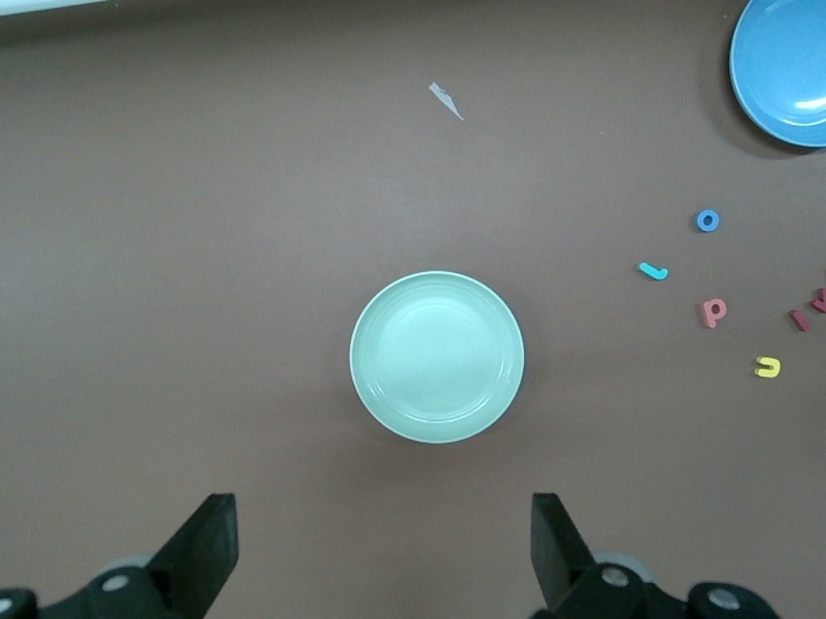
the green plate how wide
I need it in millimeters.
196 millimetres
